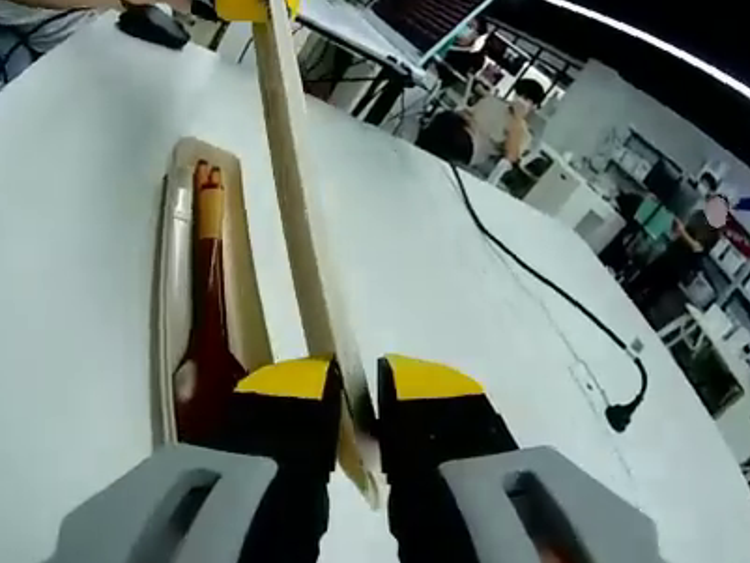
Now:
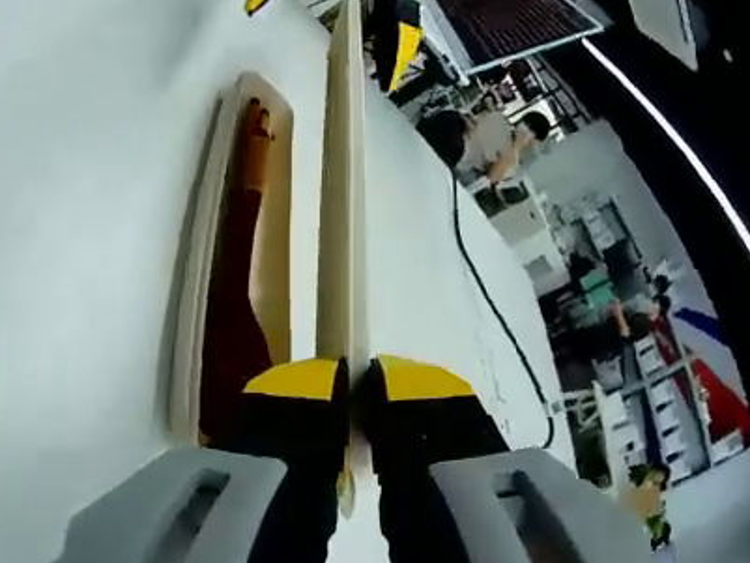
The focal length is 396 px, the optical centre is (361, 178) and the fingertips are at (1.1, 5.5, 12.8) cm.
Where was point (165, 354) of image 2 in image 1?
[154, 404]
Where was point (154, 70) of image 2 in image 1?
[99, 166]
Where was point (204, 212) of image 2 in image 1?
[166, 273]
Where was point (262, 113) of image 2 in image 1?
[212, 170]
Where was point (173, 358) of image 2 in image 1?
[160, 404]
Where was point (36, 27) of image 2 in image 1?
out of view
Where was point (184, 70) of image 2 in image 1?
[127, 160]
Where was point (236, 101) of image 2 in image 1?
[178, 169]
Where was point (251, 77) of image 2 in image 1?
[188, 143]
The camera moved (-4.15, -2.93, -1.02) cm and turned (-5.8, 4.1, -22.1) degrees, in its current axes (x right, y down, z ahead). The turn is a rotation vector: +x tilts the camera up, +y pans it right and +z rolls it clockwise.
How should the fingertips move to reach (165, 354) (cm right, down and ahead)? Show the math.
Match in image 1: (154, 404)
Lens distortion: too large to triangulate
Estimated depth ≈ 13.7 cm
Right of the camera ≈ -8.1 cm
Down from the camera ≈ 7.2 cm
Offset = (right, down, depth) - fingertips = (-8.1, 7.2, 13.7) - (1.1, 5.5, 12.8) = (-9.2, 1.7, 0.9) cm
If I closed now, would that point be between the fingertips? no
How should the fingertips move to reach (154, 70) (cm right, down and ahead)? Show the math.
Match in image 1: (99, 166)
Lens distortion: too large to triangulate
Estimated depth ≈ 20.9 cm
Right of the camera ≈ -12.5 cm
Down from the camera ≈ -6.6 cm
Offset = (right, down, depth) - fingertips = (-12.5, -6.6, 20.9) - (1.1, 5.5, 12.8) = (-13.6, -12.1, 8.1) cm
If I closed now, would that point be between the fingertips? no
